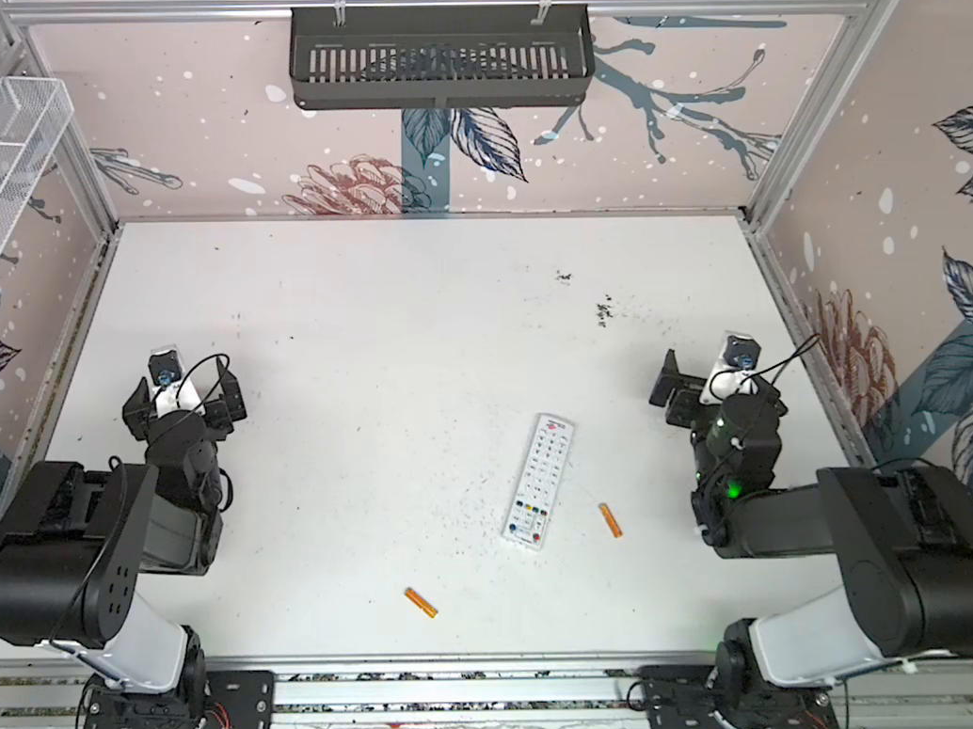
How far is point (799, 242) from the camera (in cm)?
117.0
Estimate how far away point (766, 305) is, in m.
1.122
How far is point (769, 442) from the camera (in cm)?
68.7
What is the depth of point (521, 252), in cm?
121.9
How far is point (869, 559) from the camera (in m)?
0.472
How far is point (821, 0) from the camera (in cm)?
94.9
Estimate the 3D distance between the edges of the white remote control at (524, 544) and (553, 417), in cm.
17.7
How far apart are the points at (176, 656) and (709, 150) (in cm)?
108.6
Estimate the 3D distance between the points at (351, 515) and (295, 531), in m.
0.075
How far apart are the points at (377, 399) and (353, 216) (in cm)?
41.0
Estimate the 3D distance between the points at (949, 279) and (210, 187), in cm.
110.7
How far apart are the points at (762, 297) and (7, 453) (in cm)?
119.7
